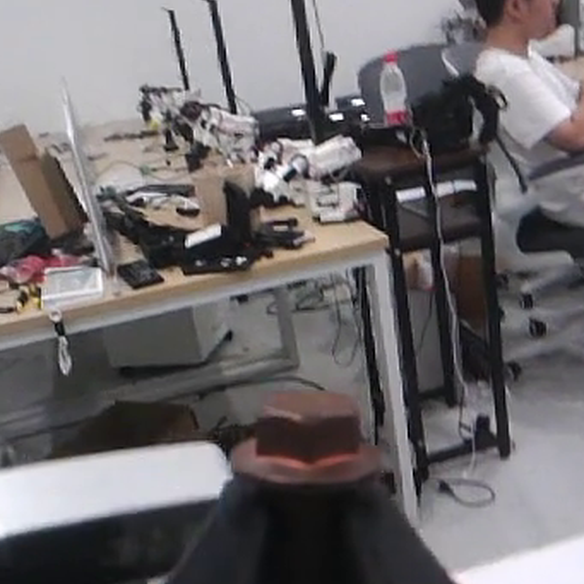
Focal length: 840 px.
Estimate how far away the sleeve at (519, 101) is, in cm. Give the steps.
Physical size ≈ 25.5 cm
Edges: (484, 64), (549, 132)
Size in the image = √((549 - 484)² + (132 - 64)²) = 94 px
Depth = focal length × physical size / size in the image = 840 × 25.5 / 94 = 227.9 cm
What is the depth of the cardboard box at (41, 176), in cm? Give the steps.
Physical size ≈ 29.6 cm
Edges: (15, 127), (70, 231)
Size in the image = √((70 - 15)² + (231 - 127)²) = 118 px
Depth = focal length × physical size / size in the image = 840 × 29.6 / 118 = 210.7 cm
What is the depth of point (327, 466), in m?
0.109
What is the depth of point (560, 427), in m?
2.358
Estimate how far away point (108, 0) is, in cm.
388.4
